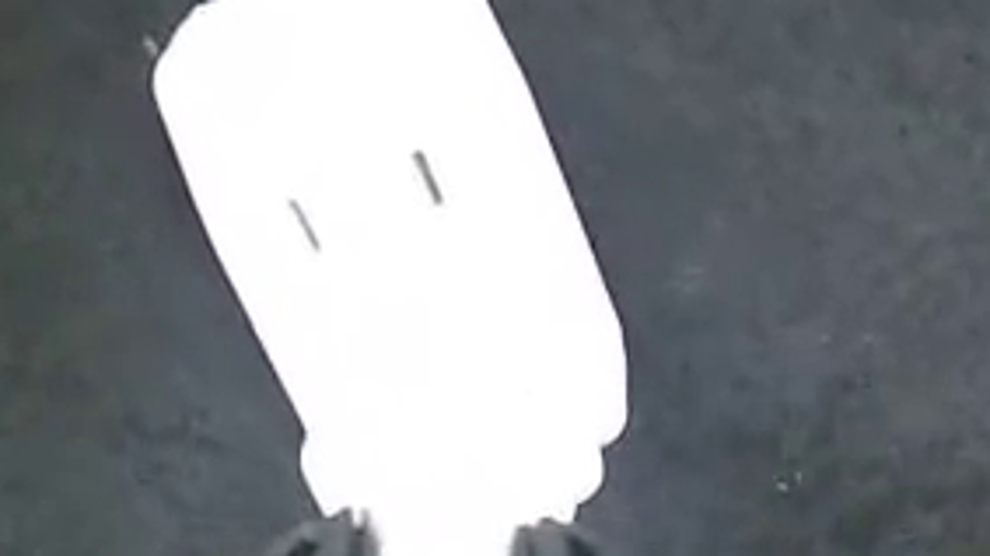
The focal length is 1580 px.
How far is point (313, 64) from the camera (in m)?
0.14
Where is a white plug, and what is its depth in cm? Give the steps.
Location: (351, 120)
Edge pixels: (265, 348), (583, 231)
Span in the image = sqrt((583 - 265)^2 + (348 - 231)^2) = 339 px
Actual span ≈ 3.1 cm
Distance from the camera = focal length * actual span / span in the image = 1580 * 3.1 / 339 = 14.4 cm
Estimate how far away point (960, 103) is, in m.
0.15
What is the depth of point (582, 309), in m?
0.14
